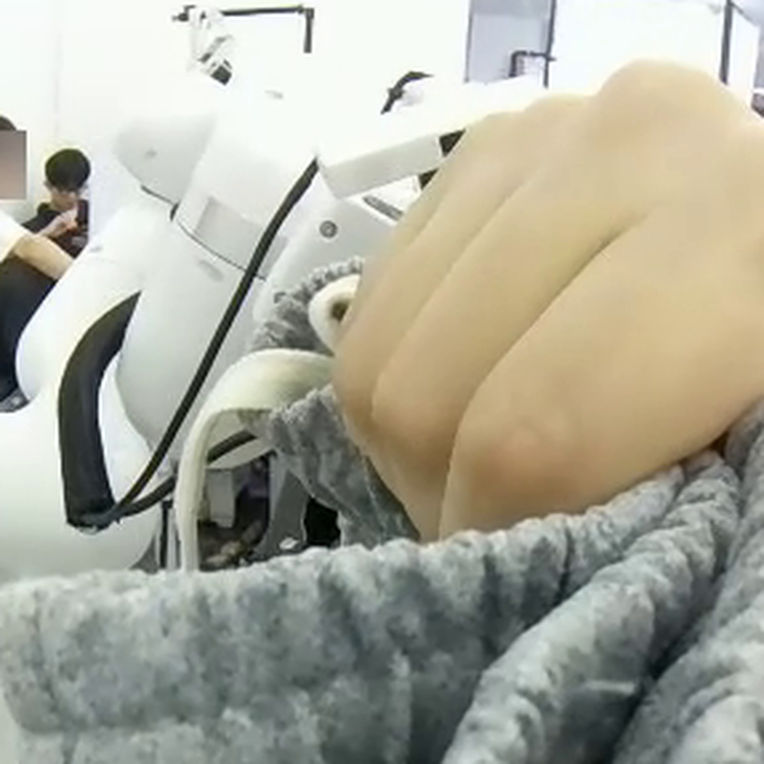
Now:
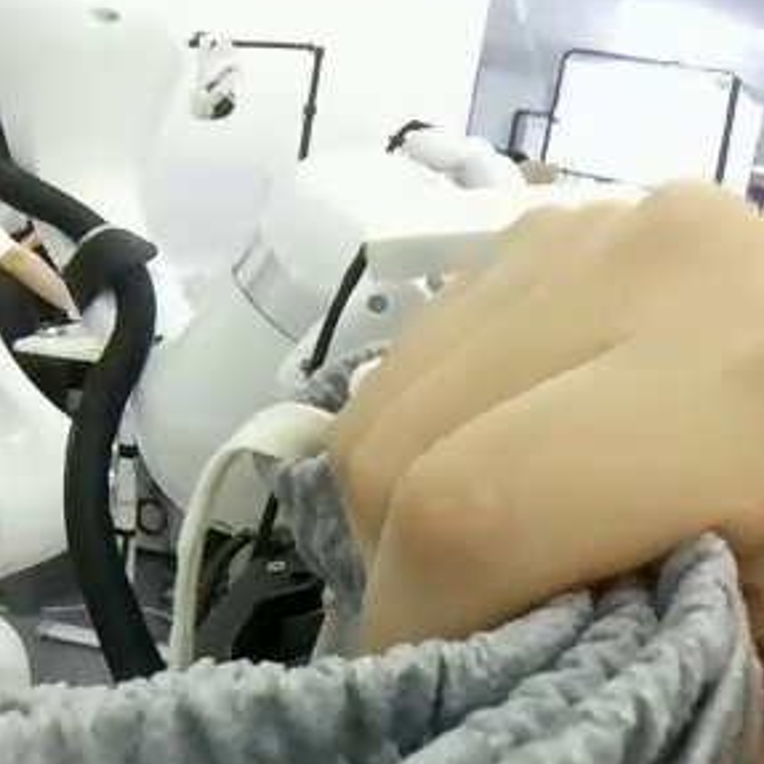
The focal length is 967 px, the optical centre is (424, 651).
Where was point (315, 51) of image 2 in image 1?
[305, 13]
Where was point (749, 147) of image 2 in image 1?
[748, 69]
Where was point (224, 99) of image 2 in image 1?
[220, 69]
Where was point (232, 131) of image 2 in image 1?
[230, 100]
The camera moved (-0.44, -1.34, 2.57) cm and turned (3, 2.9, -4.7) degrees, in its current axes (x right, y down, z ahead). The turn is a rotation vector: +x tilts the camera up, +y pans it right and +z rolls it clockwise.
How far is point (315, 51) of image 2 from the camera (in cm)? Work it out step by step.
Match in image 1: (305, 13)
Lens distortion: too large to triangulate
Depth: about 208.0 cm
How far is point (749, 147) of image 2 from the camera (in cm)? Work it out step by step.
Match in image 1: (748, 69)
Lens distortion: too large to triangulate
Depth: about 425.3 cm
